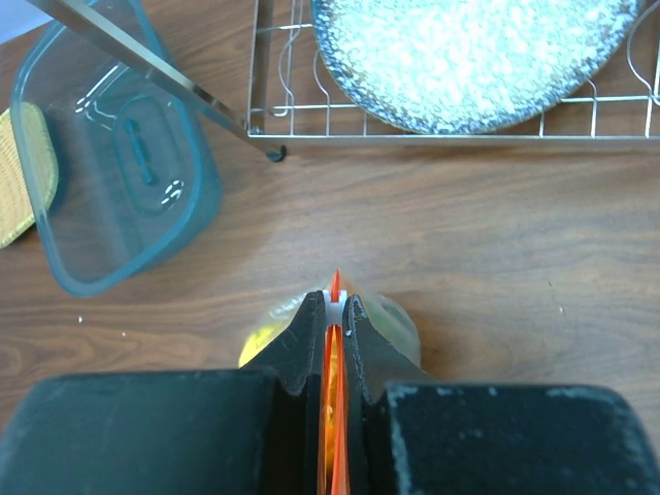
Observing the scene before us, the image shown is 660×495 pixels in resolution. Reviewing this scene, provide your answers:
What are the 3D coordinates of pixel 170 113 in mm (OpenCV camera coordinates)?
(-220, -184, 530)

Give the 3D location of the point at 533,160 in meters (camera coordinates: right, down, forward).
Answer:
(0.174, -0.083, 0.359)

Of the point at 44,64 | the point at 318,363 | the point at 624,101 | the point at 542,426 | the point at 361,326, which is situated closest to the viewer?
the point at 542,426

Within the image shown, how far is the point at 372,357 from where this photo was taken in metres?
0.088

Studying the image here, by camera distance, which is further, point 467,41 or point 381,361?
point 467,41

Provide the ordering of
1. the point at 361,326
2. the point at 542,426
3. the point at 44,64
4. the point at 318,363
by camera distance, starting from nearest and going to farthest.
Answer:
the point at 542,426
the point at 318,363
the point at 361,326
the point at 44,64

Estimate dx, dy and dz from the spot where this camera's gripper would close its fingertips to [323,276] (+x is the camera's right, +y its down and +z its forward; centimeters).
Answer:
(-1.4, 0.6, 27.8)

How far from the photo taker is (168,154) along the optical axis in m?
0.525

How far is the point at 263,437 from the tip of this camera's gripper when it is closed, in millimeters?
111

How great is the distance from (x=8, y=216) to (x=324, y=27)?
1.933ft

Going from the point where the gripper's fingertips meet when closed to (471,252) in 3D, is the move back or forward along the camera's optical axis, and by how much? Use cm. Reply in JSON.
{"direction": "forward", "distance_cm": 22.3}

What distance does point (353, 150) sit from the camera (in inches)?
16.78

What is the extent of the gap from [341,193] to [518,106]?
184mm

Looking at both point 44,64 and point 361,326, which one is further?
point 44,64

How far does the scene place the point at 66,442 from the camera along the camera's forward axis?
30 mm

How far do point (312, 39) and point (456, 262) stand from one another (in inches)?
11.47

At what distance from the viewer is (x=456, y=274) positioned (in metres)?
0.376

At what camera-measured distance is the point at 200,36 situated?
0.523 meters

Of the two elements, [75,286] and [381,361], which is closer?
[381,361]

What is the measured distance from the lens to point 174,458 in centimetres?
3.0

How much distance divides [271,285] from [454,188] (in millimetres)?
218

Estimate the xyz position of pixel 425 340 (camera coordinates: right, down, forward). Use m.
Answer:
(0.082, 0.082, 0.382)

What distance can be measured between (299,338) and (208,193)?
14.17 inches

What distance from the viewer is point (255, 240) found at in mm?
463

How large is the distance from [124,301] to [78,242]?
9.3cm

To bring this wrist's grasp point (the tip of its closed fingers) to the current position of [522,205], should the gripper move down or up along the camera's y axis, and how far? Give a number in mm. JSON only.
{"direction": "up", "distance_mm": 61}

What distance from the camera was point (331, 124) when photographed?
43.4 centimetres
